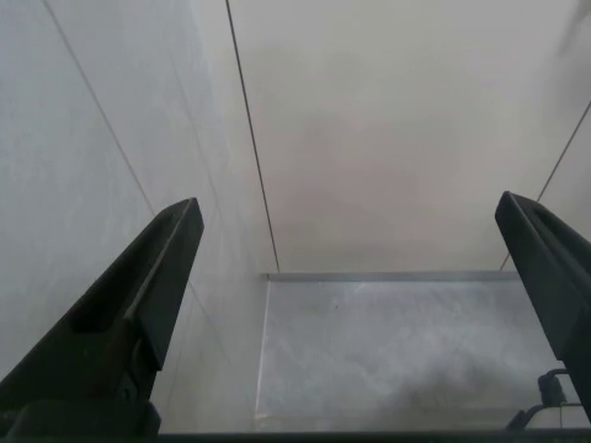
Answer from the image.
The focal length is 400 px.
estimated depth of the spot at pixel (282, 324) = 77 centimetres
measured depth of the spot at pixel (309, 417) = 66 centimetres
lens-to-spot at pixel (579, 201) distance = 57 centimetres
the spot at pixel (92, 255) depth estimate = 25 centimetres
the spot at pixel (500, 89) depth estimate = 43 centimetres
